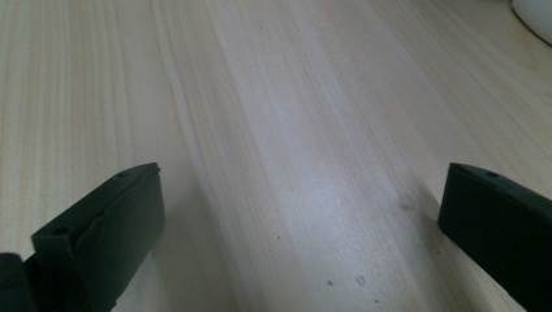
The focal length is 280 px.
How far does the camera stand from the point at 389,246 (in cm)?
9.2

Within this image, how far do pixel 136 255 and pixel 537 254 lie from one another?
0.09m

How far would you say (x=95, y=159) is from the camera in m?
0.11

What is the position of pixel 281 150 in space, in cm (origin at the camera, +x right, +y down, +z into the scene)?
(0.2, -0.2, 10.8)

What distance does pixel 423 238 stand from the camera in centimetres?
9.3

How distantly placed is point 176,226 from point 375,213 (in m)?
0.07

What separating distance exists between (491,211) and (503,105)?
0.07 metres

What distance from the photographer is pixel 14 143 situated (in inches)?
4.31

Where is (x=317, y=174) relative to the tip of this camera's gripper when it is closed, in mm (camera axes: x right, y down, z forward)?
(6, 0, -9)

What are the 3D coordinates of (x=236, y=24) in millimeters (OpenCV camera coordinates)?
(-20, -66, 140)

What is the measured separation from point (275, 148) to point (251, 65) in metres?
0.04

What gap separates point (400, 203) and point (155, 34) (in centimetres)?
13.3

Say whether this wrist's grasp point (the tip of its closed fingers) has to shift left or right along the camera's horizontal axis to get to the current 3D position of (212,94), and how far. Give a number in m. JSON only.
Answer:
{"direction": "left", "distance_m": 0.035}

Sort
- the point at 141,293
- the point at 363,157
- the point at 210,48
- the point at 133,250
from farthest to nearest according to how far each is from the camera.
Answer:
the point at 210,48, the point at 363,157, the point at 141,293, the point at 133,250

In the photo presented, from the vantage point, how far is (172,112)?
0.12 meters

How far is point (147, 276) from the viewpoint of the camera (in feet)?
0.29

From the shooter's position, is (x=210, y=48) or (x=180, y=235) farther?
(x=210, y=48)

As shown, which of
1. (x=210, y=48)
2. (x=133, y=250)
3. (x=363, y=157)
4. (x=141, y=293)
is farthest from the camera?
(x=210, y=48)

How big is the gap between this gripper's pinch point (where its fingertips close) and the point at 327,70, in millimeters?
49

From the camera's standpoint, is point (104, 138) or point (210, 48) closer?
point (104, 138)

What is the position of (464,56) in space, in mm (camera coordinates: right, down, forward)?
(88, -46, 131)

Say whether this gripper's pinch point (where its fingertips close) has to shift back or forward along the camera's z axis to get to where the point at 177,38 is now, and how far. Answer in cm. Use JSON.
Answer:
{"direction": "forward", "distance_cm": 2.3}

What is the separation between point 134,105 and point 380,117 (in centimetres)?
10.2

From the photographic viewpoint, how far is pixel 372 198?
0.10 m

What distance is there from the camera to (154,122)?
0.11 meters

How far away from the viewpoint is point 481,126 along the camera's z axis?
4.46 inches
